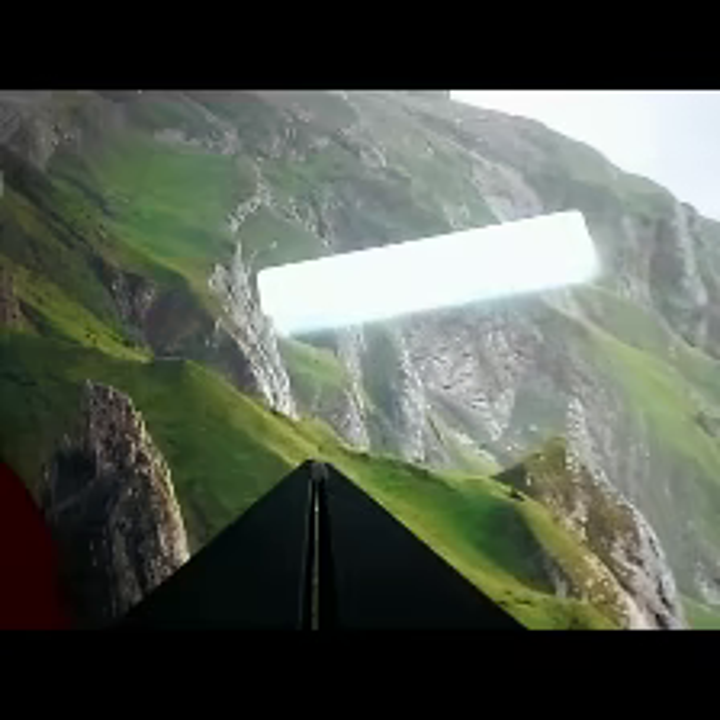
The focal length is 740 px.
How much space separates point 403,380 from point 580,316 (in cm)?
12.2

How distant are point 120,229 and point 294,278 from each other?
135 millimetres

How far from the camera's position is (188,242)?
52.6 cm

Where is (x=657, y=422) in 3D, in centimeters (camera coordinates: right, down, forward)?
(21.3, 1.7, 45.6)

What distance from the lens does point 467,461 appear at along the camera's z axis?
462mm

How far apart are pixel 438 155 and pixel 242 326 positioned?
0.185 m

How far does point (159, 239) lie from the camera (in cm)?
52.9

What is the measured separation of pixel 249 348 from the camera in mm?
499

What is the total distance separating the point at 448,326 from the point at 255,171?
0.182m

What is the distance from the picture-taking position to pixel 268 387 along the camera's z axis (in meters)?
0.490

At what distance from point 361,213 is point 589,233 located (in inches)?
6.07

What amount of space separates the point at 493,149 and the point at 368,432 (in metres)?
0.222

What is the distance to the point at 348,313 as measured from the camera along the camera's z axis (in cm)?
49.8

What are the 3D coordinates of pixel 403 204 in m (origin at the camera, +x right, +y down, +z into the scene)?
(0.064, -0.134, 0.516)

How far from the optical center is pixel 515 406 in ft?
1.536

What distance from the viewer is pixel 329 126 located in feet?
1.769

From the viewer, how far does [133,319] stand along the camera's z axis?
0.514 meters

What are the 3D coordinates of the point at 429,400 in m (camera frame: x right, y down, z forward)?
(0.075, 0.003, 0.475)
